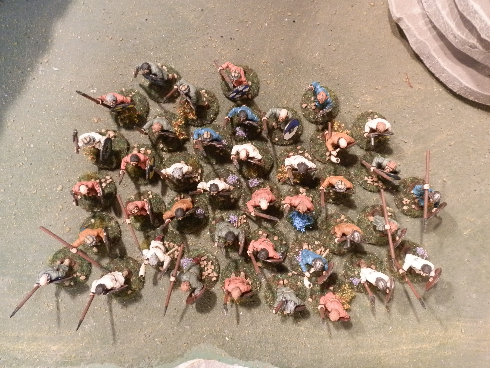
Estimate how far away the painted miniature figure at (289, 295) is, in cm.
23.2
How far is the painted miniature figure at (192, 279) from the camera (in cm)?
23.7
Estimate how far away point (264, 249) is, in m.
0.224
